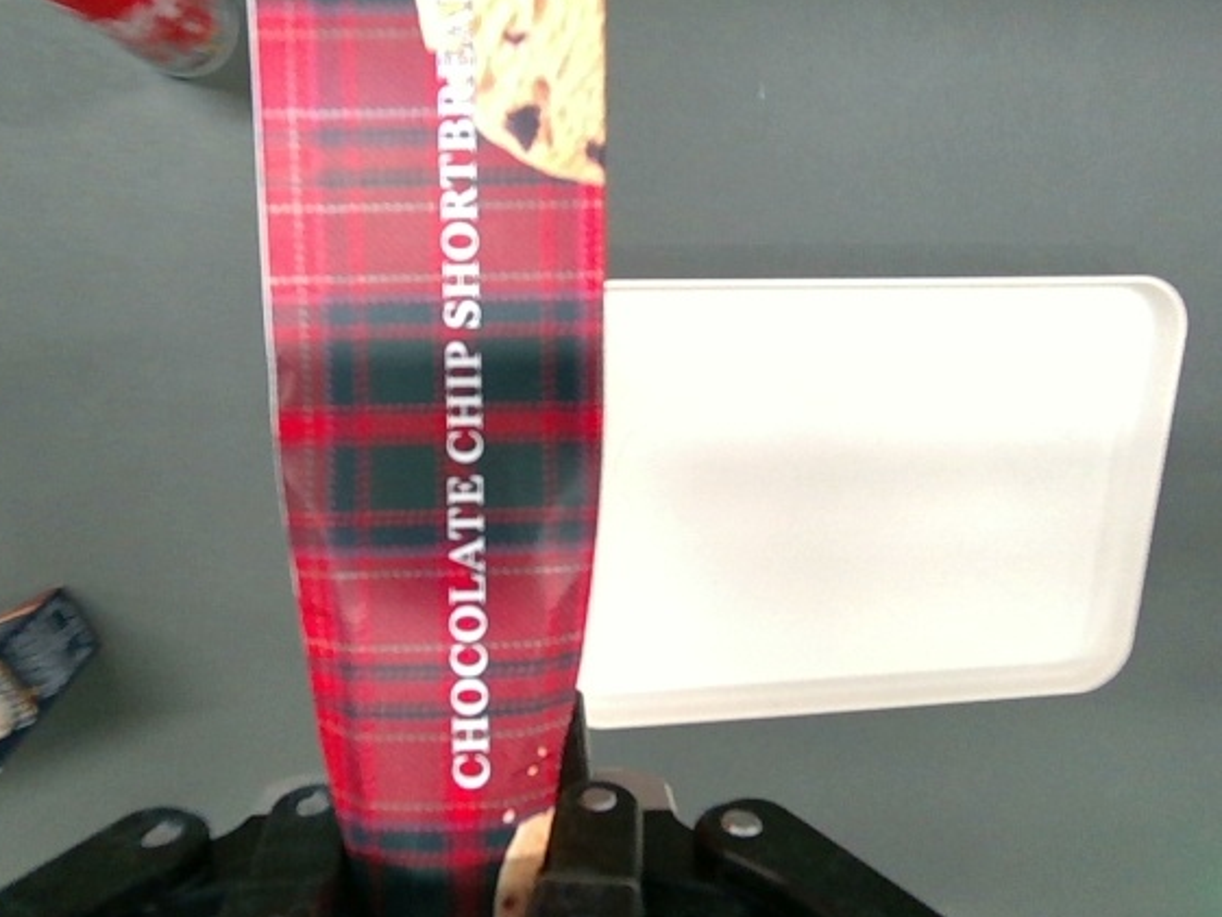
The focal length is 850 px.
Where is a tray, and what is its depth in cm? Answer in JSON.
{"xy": [874, 484], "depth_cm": 49.8}
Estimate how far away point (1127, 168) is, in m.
0.473
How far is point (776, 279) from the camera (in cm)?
46.4
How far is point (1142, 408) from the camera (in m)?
0.503
